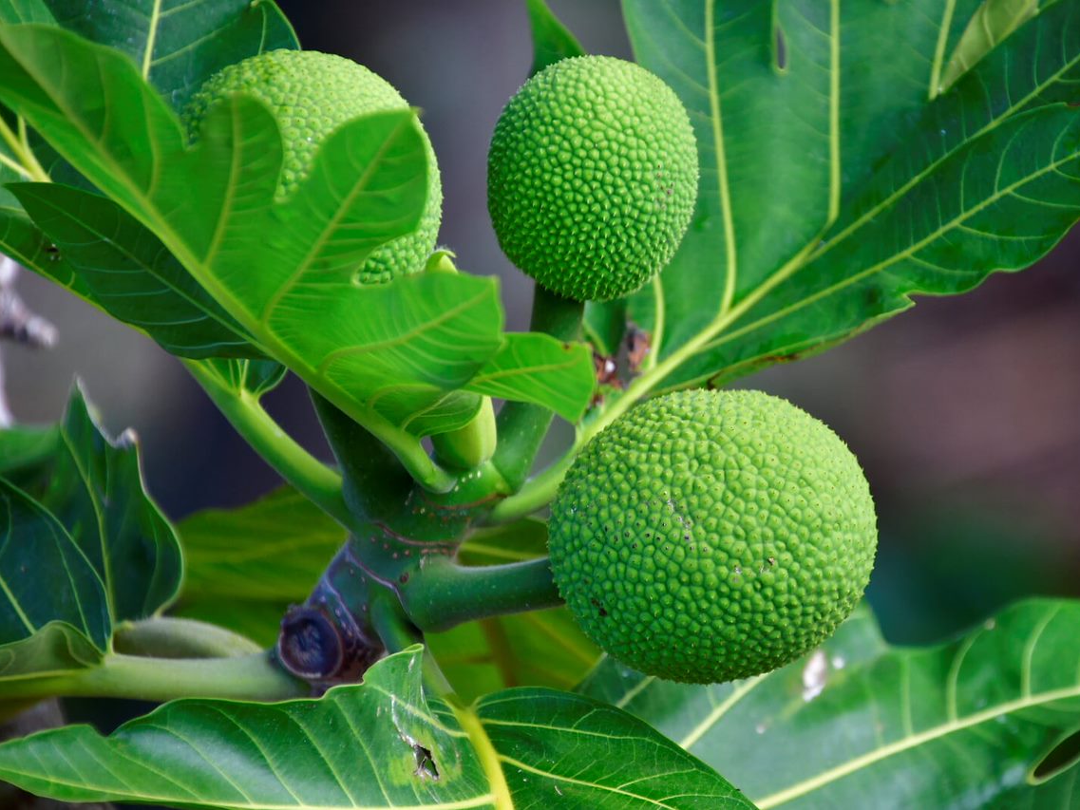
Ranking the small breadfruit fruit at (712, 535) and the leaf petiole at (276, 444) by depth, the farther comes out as the leaf petiole.
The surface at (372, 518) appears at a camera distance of 680mm.
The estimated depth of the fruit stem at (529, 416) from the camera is 690mm.
